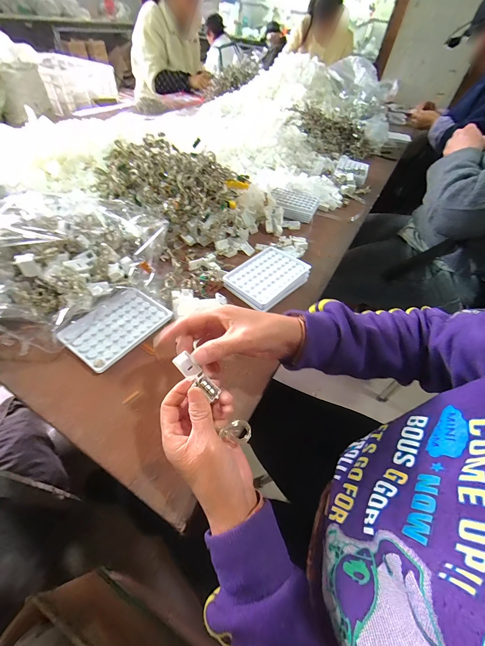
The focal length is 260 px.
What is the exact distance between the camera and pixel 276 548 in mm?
224

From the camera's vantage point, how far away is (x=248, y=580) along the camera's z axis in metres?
0.20

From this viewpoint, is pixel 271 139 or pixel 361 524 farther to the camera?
pixel 271 139

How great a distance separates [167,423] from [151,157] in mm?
519

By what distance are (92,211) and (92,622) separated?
65.7 centimetres

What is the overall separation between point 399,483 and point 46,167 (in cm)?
78.8

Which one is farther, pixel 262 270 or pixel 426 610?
pixel 262 270

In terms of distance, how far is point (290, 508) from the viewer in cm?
45.6

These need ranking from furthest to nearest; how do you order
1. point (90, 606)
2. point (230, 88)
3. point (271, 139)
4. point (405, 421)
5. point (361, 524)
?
point (230, 88), point (271, 139), point (90, 606), point (405, 421), point (361, 524)

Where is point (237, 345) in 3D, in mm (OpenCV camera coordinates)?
(-5, 21, 249)

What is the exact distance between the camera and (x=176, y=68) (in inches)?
65.46

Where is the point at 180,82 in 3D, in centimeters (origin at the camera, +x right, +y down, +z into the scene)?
(-38.4, -149.0, 161.2)

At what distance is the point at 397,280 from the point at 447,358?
0.54 meters

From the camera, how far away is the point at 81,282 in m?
0.36

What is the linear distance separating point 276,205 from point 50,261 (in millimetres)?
476

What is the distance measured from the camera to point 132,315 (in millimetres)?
393

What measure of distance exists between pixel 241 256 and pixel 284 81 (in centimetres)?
125.6

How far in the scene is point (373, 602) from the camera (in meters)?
0.19

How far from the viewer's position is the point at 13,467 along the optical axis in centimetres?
58.6

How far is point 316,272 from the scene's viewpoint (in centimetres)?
50.3

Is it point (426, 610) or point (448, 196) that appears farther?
point (448, 196)

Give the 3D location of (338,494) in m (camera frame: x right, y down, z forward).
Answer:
(0.102, 0.182, 0.276)

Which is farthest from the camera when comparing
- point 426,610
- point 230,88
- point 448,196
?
point 230,88
